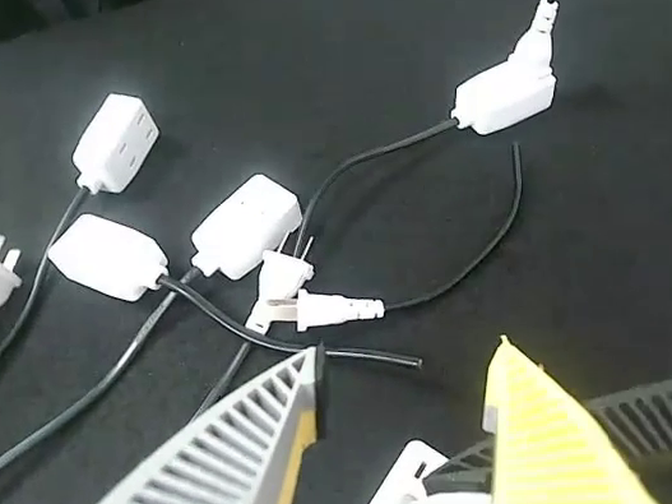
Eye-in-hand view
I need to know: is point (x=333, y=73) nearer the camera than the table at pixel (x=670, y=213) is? no
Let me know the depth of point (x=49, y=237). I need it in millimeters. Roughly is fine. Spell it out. three hundred five millimetres
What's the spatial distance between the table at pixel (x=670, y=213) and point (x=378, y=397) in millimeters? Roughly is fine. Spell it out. one hundred sixty-nine millimetres
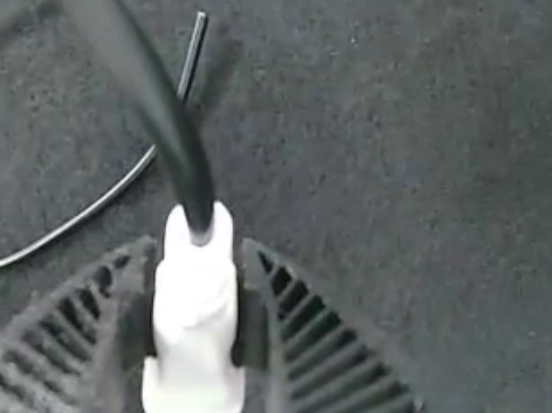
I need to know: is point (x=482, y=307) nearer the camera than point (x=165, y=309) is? no
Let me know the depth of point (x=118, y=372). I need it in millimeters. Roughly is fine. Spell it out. one hundred five millimetres
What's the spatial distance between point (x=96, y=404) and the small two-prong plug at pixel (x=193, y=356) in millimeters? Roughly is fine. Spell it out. twenty-seven millimetres
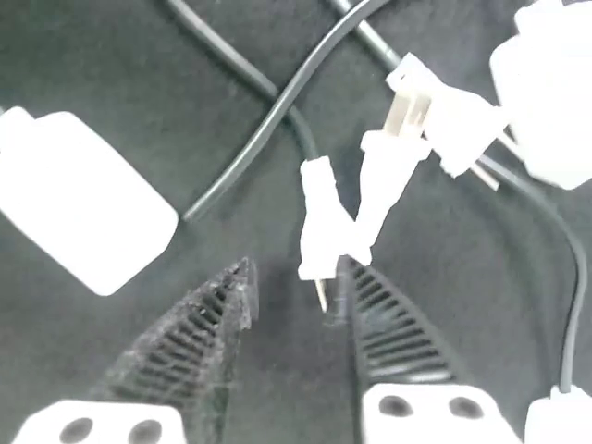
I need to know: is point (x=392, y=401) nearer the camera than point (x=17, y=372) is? yes
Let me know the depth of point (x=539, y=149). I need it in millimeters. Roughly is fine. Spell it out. one hundred thirty-nine millimetres
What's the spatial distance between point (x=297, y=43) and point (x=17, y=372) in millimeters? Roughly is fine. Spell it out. one hundred fifty-five millimetres
